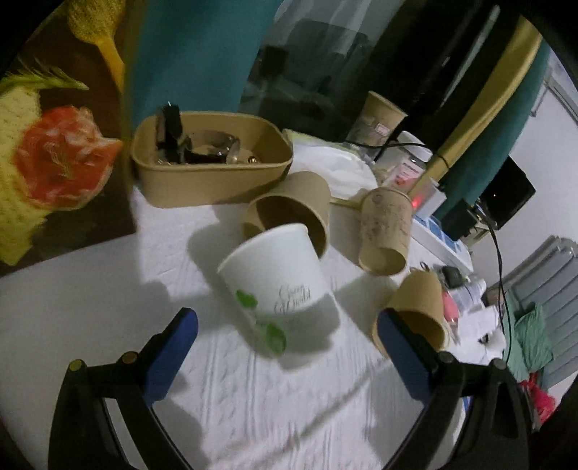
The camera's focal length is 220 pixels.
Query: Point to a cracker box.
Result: Not found
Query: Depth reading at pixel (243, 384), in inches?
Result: 5.4
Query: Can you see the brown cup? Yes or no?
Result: Yes
